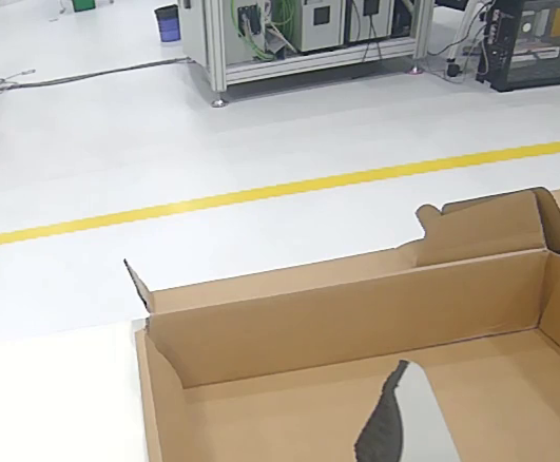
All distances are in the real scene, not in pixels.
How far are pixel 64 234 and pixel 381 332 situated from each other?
1.831 metres

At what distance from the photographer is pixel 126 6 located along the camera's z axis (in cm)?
543.7

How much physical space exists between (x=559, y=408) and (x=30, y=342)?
42.6 centimetres

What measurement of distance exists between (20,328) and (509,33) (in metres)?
2.807

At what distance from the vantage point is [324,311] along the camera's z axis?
40.9 centimetres

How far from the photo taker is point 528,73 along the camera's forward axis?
3.188 metres

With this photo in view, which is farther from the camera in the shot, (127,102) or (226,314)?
(127,102)

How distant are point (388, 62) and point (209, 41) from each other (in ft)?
3.801

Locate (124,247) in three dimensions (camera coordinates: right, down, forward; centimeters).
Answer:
(-57.9, 4.8, 191.1)

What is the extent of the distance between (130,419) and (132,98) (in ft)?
10.779

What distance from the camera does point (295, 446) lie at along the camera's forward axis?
34.6cm

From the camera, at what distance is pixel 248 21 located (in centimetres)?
314.5

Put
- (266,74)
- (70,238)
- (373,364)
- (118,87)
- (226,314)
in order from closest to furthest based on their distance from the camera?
(226,314) → (373,364) → (70,238) → (266,74) → (118,87)

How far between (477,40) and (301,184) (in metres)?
1.659

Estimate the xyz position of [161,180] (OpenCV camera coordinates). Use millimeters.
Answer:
(-533, -242, 2381)

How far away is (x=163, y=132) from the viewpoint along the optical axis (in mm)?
2869

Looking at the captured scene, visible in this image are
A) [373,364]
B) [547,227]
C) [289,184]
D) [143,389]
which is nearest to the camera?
[143,389]

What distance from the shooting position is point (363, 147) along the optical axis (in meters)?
2.598

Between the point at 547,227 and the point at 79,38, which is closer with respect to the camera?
the point at 547,227

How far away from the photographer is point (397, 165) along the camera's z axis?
2.444 m

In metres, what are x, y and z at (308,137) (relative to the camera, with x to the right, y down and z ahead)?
(0.122, -0.441, 2.706)

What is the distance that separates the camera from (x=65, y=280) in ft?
5.683

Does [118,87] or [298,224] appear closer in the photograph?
[298,224]
